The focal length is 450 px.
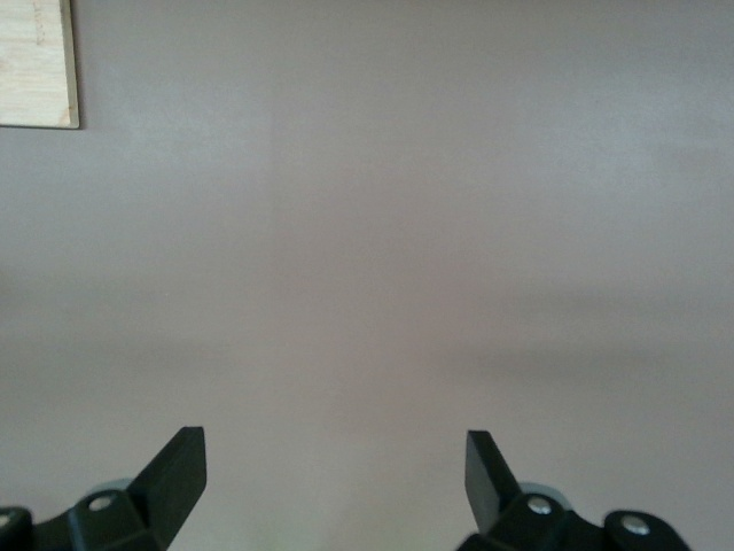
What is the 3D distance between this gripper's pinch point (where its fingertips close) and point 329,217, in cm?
41.4

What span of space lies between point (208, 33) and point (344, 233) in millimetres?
283

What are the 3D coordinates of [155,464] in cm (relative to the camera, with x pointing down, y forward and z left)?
(5.3, 12.4, 6.0)

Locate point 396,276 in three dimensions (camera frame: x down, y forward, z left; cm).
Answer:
(-0.2, 56.5, -3.3)

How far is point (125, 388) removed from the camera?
1.981 feet

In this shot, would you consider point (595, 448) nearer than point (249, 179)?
No

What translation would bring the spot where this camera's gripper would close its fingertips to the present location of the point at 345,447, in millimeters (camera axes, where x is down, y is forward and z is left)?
(175, 448, 22)

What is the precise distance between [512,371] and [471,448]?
478 mm

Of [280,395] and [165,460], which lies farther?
[280,395]

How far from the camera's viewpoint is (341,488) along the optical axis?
0.625 metres

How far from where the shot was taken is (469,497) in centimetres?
14.2

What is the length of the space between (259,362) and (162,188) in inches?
9.98

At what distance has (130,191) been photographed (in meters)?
0.553

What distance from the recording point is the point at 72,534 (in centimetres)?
9.5

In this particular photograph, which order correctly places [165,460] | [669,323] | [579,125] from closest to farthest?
[165,460] < [579,125] < [669,323]

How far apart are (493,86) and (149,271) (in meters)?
0.485

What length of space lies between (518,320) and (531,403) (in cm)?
11.8

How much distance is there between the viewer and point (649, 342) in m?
0.573

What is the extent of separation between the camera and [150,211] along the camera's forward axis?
55.7 cm

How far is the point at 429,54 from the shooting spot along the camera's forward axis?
51.4 centimetres

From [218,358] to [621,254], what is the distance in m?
0.537

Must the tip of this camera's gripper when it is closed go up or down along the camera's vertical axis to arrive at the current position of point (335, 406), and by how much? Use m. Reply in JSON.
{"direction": "down", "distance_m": 0.116}

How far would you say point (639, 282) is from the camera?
559mm

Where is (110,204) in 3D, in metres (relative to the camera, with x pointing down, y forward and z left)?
(-0.091, 0.557, 0.328)

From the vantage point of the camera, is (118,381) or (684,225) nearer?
(684,225)

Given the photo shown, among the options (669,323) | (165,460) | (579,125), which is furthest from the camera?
(669,323)

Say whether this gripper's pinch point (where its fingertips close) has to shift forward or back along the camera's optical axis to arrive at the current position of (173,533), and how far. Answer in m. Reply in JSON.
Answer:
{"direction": "back", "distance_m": 0.040}
